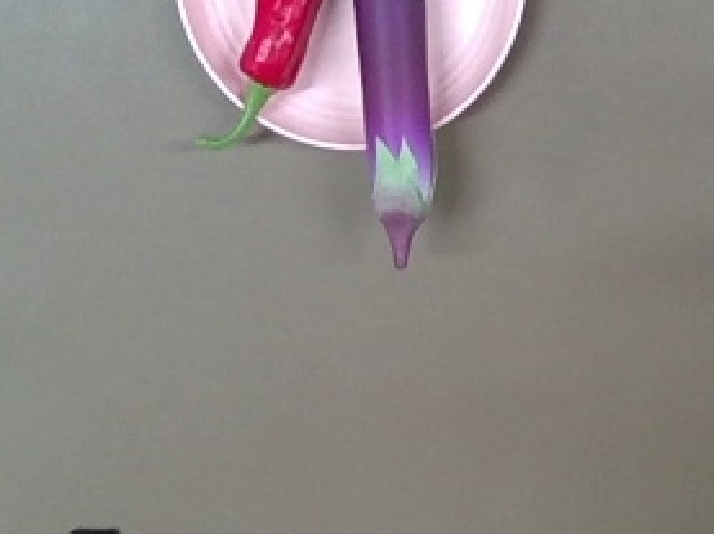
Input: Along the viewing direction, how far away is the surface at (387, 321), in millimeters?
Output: 627 mm
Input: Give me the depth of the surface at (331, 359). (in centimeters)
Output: 64.0 cm
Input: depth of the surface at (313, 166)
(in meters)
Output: 0.610 m
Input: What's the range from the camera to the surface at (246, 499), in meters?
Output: 0.674 m
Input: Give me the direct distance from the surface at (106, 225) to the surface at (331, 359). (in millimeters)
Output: 161 mm
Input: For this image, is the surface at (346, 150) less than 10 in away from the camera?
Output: no
